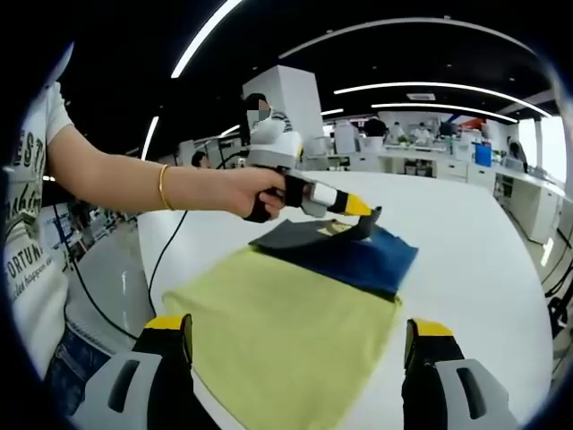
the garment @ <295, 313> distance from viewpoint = 243 mm
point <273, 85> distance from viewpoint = 2565 mm
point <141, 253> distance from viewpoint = 529 mm
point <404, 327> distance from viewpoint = 183 mm
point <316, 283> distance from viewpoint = 290 mm
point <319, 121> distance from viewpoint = 3209 mm
